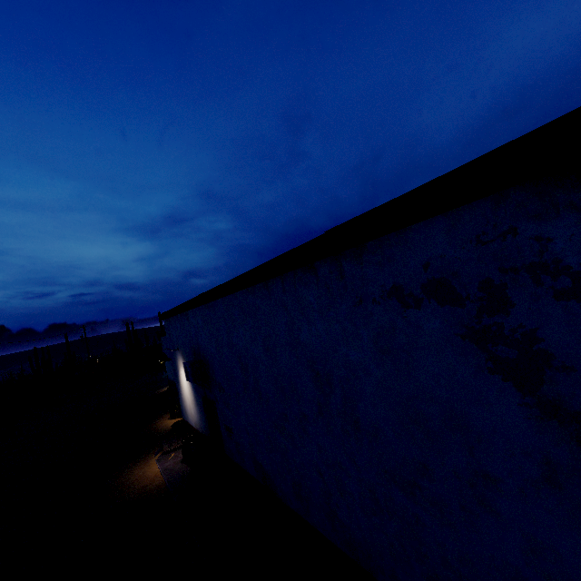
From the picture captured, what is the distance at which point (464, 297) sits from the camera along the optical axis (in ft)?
7.49

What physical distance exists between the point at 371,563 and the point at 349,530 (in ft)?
1.29

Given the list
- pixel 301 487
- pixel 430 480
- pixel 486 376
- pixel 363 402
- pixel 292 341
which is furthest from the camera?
pixel 301 487

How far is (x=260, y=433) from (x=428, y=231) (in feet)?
16.6

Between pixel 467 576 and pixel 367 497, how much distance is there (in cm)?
114

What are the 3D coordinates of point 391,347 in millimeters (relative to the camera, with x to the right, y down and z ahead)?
(1015, 569, 2914)

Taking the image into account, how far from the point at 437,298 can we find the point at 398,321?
46cm

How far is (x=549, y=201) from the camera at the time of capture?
70.7 inches

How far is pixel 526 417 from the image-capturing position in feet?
6.75

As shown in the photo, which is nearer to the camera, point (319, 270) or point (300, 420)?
point (319, 270)

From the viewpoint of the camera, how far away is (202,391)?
8727 mm

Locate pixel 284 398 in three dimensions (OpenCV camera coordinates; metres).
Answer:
(-0.10, 1.80, 4.81)

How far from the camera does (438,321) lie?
248 centimetres

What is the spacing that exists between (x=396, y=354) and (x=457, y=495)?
129 cm

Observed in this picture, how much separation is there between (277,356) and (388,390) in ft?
7.07

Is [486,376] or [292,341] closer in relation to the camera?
[486,376]

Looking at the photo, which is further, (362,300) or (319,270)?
(319,270)

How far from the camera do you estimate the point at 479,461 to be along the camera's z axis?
237cm

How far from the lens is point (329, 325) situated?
3.62m

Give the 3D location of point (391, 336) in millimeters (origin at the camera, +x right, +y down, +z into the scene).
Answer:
(1009, 457, 2895)

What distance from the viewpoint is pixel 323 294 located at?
3.63m

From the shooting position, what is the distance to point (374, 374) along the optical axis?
3.15 meters

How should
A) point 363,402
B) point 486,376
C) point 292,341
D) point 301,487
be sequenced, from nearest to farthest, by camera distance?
point 486,376 → point 363,402 → point 292,341 → point 301,487
